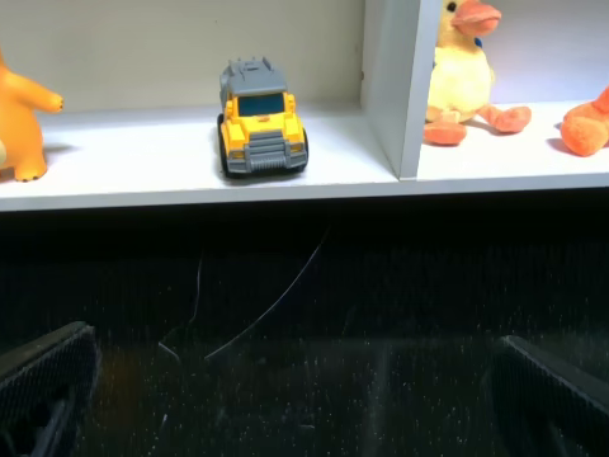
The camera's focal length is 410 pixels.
Operator: Quick check: how far is the yellow toy truck at column 260, row 117 from the yellow duck plush at column 464, row 70?
(A) 0.050 metres
(B) 0.180 metres
(C) 0.095 metres
Robot: B
Operator: Between the yellow duck plush at column 464, row 70 and the yellow toy truck at column 260, row 117, which is further from where the shot was taken?
(A) the yellow toy truck
(B) the yellow duck plush
Robot: B
Operator: Distance from camera to the spot at pixel column 136, row 423: does it exceed 0.2 metres?
(A) No
(B) Yes
Robot: B
Operator: Camera-to-spot at pixel column 109, row 314 range?
(A) 0.537 metres
(B) 0.322 metres
Robot: B
Operator: From this vantage point, how far off is the spot at pixel column 261, row 264?
(A) 0.823 metres
(B) 0.375 metres
Robot: B
Operator: From the camera, how far is the spot at pixel column 550, row 372?
(A) 0.082 metres
(B) 0.116 metres
(C) 0.058 metres
(D) 0.165 metres
Robot: A
Operator: Could you estimate how far the spot at pixel column 584, row 102 is from the camera?
(A) 0.273 metres
(B) 0.715 metres
(C) 1.158 metres
(D) 0.442 metres
Robot: D
Operator: depth check: the spot at pixel column 302, row 429 vs the spot at pixel column 17, row 370, which is farther
(A) the spot at pixel column 302, row 429
(B) the spot at pixel column 17, row 370
Robot: A
